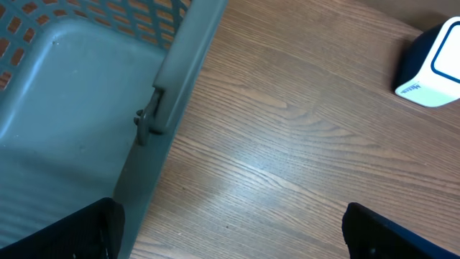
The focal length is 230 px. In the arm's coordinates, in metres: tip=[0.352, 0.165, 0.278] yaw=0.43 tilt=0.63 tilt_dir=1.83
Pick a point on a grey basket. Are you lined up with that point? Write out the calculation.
Grey basket: at (90, 50)
Going straight down, the gripper lands at: (207, 179)
Gap right in the picture ≈ -0.198 m
Gap up in the picture ≈ 0.205 m
Picture right, in the arm's axes = (cos(yaw), sin(yaw)) = (cos(0.43), sin(0.43)) = (0.909, 0.417)
Picture up, in the arm's axes = (-sin(yaw), cos(yaw)) = (-0.417, 0.909)
Move = gap right * picture right + gap up * picture up = -0.198 * (0.909, 0.417) + 0.205 * (-0.417, 0.909) = (-0.265, 0.104) m
Goal = tip + move = (0.352, 0.165) + (-0.265, 0.104) = (0.087, 0.269) m
Length of the move = sqrt((-0.265)^2 + 0.104^2) = 0.285 m
Lined up (within 0.02 m)? 0.285 >= 0.02, so no
